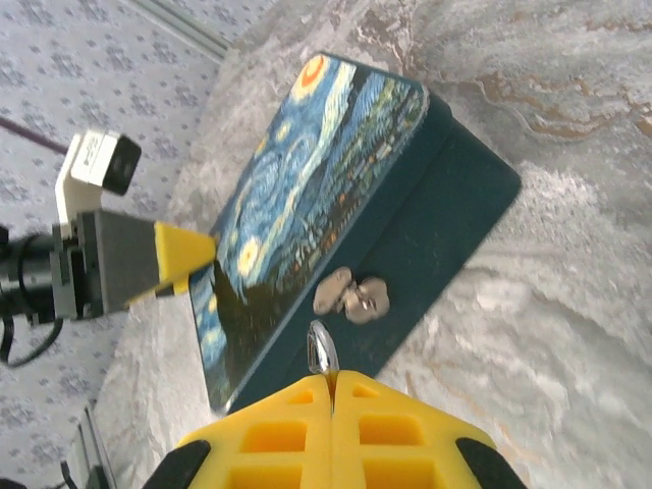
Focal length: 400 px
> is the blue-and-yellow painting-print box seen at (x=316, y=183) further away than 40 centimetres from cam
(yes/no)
no
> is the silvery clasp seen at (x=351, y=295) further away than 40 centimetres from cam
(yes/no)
no
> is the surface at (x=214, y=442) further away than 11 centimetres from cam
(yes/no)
no
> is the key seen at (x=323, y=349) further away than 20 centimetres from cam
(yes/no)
no
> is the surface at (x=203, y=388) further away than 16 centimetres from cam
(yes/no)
yes
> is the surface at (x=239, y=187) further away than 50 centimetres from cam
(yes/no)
no
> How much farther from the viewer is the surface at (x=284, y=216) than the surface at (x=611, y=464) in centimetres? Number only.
7.0
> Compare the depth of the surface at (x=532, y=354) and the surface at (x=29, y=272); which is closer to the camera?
surface at (x=532, y=354)
